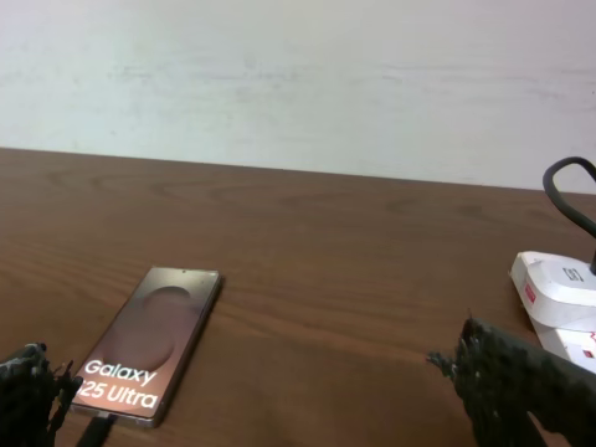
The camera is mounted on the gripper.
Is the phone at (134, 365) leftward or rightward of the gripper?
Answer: Left
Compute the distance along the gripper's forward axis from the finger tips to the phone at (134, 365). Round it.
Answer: About 15 centimetres
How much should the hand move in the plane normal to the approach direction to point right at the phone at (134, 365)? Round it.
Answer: 8 centimetres to the left, then 15 centimetres down
